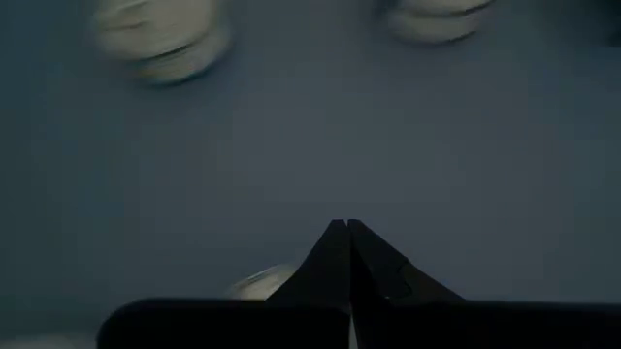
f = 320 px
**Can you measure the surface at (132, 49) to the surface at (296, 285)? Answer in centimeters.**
21.1 centimetres

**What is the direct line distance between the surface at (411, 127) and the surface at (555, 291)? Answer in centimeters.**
12.5 centimetres

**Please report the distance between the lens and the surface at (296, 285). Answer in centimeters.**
6.1 centimetres

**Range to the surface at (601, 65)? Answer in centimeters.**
22.1 centimetres

